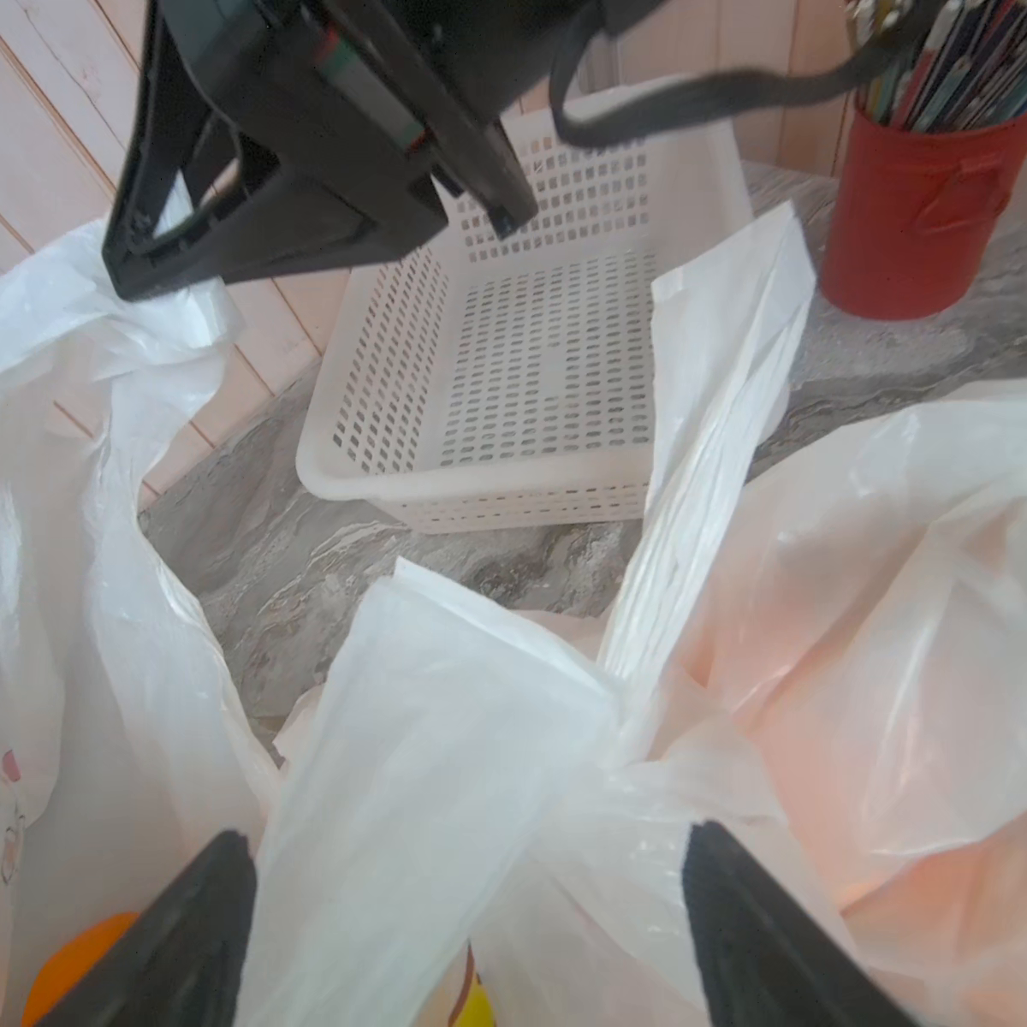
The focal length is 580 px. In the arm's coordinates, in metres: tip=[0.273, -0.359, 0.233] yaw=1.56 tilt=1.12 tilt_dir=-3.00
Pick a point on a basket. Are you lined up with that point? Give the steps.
Basket: pixel (517, 375)
Where the gripper would land if lowered straight down: (612, 924)
Offset right in the image: about -0.025 m
Offset up in the image: about 0.339 m
Image right, in the arm's axes = (cos(yaw), sin(yaw)) = (cos(1.56), sin(1.56)) = (0.011, 1.000)
Image up, in the arm's axes = (-sin(yaw), cos(yaw)) = (-1.000, 0.011)
Move = offset right * image right + offset up * image up = -0.025 * (0.011, 1.000) + 0.339 * (-1.000, 0.011) = (-0.339, -0.021) m
Target = tip + move = (0.273, -0.359) + (-0.339, -0.021) = (-0.066, -0.380) m
Length of the move = sqrt((-0.339)^2 + (-0.021)^2) = 0.340 m
Lined up (within 0.02 m)? 0.340 >= 0.02, so no
